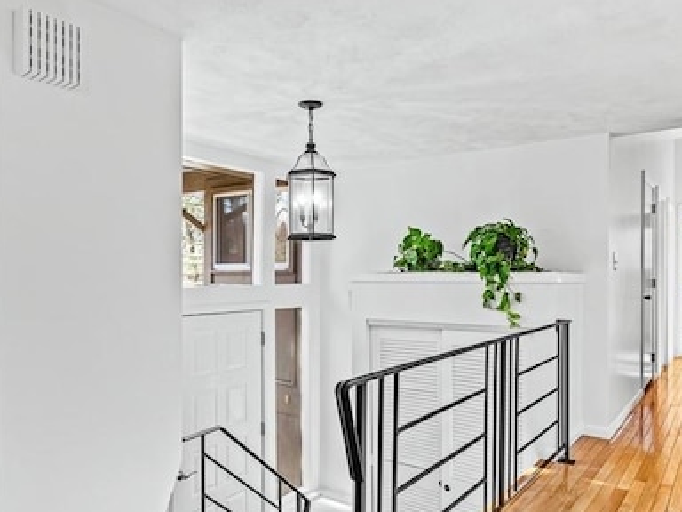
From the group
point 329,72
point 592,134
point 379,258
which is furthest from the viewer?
point 379,258

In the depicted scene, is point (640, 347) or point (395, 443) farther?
point (640, 347)

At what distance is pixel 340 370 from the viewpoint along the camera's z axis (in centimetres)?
579

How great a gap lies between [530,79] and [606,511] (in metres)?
2.23

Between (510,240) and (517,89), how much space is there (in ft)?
4.77

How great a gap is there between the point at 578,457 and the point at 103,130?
3.37 meters

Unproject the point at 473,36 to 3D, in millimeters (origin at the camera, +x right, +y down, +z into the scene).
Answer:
(564, -938, 2659)

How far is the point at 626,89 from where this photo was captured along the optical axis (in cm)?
344

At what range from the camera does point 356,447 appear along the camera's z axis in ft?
5.60

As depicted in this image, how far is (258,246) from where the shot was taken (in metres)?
5.37

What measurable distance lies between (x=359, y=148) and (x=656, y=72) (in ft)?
7.68

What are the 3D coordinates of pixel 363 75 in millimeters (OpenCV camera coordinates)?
(110, -924, 3160)

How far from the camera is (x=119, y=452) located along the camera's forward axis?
233cm

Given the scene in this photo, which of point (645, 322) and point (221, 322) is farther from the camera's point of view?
point (645, 322)

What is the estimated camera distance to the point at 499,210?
16.5 feet

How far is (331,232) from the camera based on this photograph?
361cm

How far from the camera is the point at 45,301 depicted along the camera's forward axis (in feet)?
6.91

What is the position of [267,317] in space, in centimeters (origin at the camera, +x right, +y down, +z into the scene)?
(-66, 55, 537)

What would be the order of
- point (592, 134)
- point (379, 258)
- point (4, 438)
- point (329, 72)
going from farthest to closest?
1. point (379, 258)
2. point (592, 134)
3. point (329, 72)
4. point (4, 438)

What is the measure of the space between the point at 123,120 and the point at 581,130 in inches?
130

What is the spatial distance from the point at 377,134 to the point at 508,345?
76.2 inches

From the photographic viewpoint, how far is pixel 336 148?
5.01m
